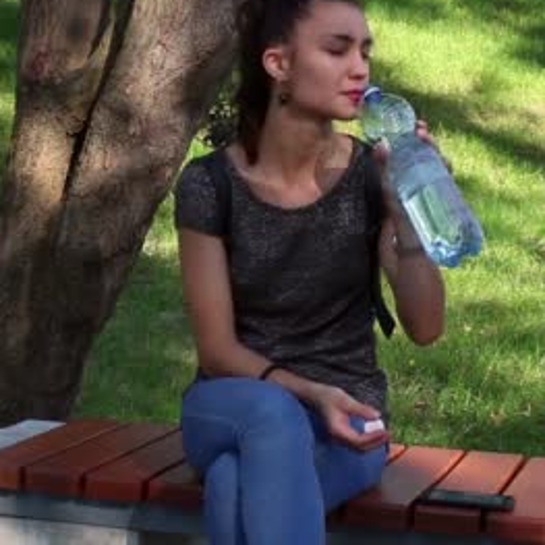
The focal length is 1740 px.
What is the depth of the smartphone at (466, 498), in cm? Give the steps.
Opposite edges: (420, 496), (514, 504)
True span across the view ≈ 20.8 cm
Span in pixels = sqrt((514 - 420)^2 + (504 - 496)^2) = 94 px
Distance from the camera = focal length * true span / span in pixels = 1740 * 20.8 / 94 = 385.0 cm
